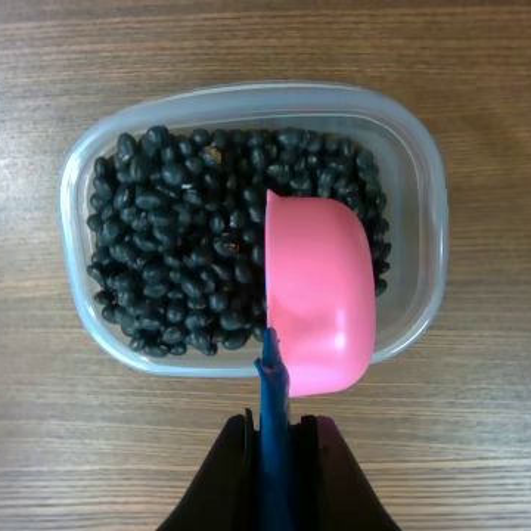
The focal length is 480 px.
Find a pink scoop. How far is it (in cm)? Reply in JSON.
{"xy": [319, 264], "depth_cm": 14.9}
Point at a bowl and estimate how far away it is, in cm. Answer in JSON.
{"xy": [328, 108], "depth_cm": 18.8}
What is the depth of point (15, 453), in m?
0.314
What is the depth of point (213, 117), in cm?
19.3
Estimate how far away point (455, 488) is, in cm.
30.3
